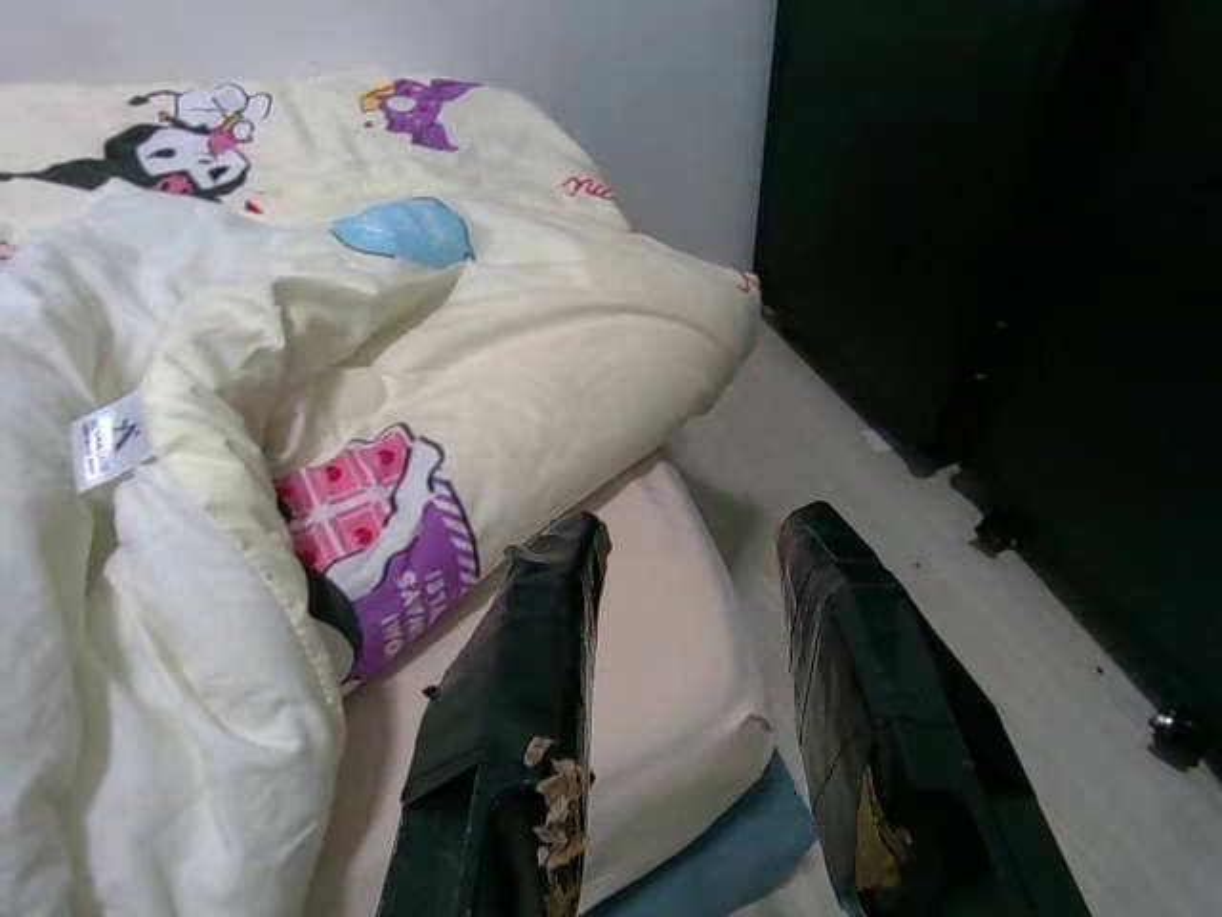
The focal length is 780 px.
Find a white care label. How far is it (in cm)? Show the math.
Position in the image: (111, 444)
Opposite edges: (73, 459), (145, 424)
Size in pixels = sqrt((145 - 73)^2 + (459 - 424)^2) = 80 px
Real size ≈ 3.3 cm
Depth = focal length * real size / size in pixels = 780 * 3.3 / 80 = 32.2 cm
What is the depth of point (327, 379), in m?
0.42
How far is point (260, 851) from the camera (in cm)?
29.8
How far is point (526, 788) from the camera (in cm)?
6.3
